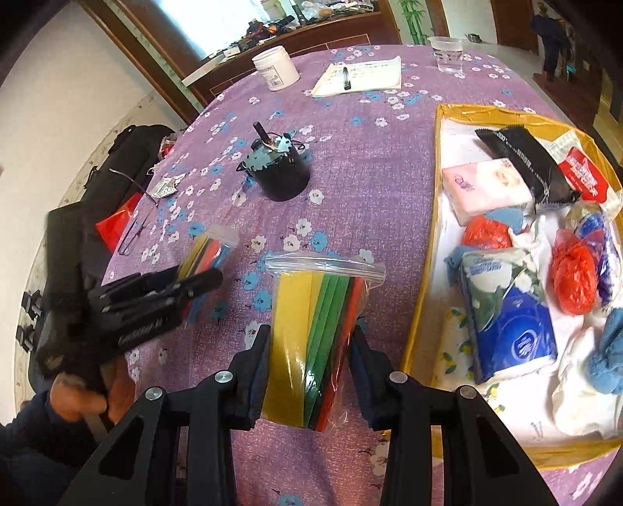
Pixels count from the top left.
I want to know how far the spot at (x=146, y=122) is from the camera. I need it in cm.
122.9 centimeters
Tell me whether the spot at (x=163, y=134) is closer to the camera than the spot at (x=489, y=345). Return a boolean.
false
distance from camera to the spot at (x=141, y=113), in cm?
117.1 centimeters
does the spot at (x=498, y=355) sit further than 5.5 centimeters away from the lens
Return a boolean.
true
Where along the depth axis is the spot at (x=238, y=305), counting from the camera, in cm?
22.4 centimeters
